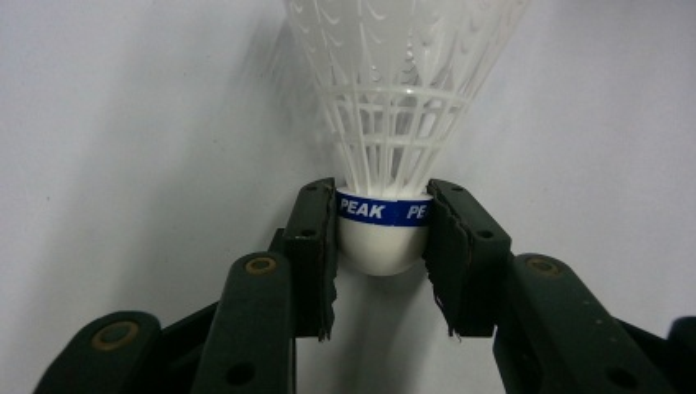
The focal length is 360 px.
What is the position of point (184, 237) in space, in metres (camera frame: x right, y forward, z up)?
(-0.050, 0.108, -0.012)

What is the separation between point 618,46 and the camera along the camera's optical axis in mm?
125

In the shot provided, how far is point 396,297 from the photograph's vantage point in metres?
0.11

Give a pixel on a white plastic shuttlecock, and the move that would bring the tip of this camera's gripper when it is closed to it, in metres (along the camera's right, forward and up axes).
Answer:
(394, 99), offset (0.000, -0.039, 0.028)

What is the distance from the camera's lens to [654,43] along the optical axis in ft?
0.41

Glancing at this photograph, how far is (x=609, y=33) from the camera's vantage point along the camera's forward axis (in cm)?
12.5

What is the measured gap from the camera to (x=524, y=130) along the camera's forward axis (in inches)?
4.70

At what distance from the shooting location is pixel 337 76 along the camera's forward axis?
0.248ft

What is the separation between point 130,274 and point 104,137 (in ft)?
0.14

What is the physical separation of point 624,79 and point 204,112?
0.14 m

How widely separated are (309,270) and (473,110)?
3.20 inches

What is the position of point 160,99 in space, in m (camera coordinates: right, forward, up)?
(-0.060, 0.112, 0.031)

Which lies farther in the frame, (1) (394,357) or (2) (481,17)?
(1) (394,357)

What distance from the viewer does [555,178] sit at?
0.12 m

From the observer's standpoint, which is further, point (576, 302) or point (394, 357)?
point (394, 357)

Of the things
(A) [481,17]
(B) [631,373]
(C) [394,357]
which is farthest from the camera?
(C) [394,357]

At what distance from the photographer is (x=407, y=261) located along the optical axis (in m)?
0.09

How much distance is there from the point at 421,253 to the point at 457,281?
1.6 cm
